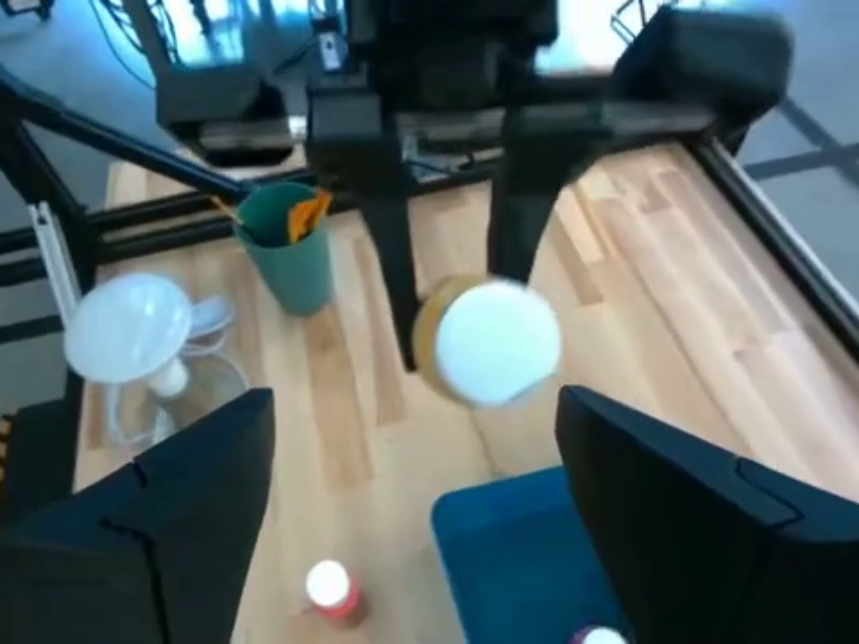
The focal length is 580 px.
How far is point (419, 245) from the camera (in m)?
0.66
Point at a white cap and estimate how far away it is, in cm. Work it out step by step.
Pixel: (498, 330)
Endpoints: (444, 379), (548, 305)
Size in pixels = sqrt((548 - 444)^2 + (379 - 305)^2) = 128 px
Real size ≈ 2.7 cm
Distance = focal length * real size / size in pixels = 580 * 2.7 / 128 = 12.2 cm
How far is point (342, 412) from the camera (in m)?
0.55
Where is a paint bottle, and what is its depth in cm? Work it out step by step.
Pixel: (335, 596)
Endpoints: (315, 612), (353, 580)
Size in pixels = sqrt((353 - 315)^2 + (612 - 580)^2) = 50 px
Real size ≈ 3.1 cm
Distance = focal length * real size / size in pixels = 580 * 3.1 / 50 = 36.0 cm
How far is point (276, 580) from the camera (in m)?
0.47
